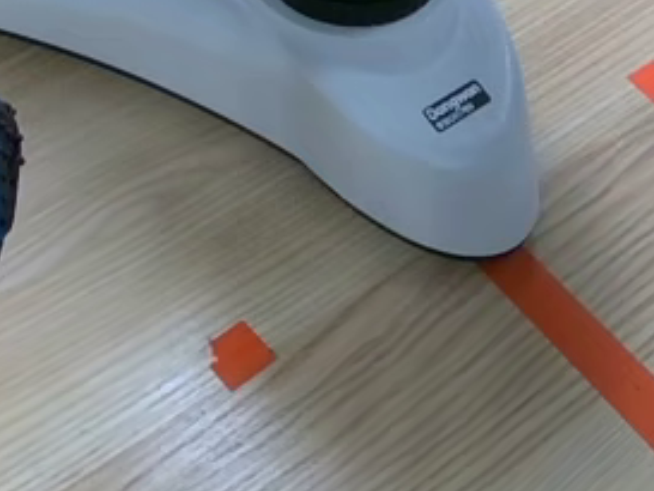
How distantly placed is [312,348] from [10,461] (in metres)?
0.105

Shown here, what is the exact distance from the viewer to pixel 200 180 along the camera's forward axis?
36.8 centimetres

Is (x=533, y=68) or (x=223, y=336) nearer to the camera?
(x=223, y=336)

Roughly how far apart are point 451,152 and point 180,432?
12.8 centimetres

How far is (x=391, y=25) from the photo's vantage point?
31.9 cm

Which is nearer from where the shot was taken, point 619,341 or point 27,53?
point 619,341

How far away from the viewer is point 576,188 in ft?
1.218

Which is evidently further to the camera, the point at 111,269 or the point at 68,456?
the point at 111,269

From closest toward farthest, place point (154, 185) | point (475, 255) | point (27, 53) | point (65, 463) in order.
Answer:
point (65, 463)
point (475, 255)
point (154, 185)
point (27, 53)

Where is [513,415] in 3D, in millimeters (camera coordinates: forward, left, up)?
(322, -62, -56)

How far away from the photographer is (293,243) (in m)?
0.354

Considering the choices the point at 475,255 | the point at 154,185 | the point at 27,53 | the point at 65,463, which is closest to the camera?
the point at 65,463

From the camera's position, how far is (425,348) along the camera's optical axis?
1.097 ft

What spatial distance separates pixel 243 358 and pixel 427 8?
137 mm

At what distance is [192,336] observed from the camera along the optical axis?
33.4 cm

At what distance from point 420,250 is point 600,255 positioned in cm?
6.7

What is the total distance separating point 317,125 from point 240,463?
0.378 feet

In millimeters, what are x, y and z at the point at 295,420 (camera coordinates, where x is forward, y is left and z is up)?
(320, 10, -57)

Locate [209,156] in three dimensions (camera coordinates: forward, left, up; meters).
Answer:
(0.374, 0.047, 0.036)

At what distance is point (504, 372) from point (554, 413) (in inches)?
0.83

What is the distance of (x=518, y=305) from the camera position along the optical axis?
1.128 feet

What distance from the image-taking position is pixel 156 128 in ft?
1.248

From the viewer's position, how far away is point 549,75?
40.1 centimetres
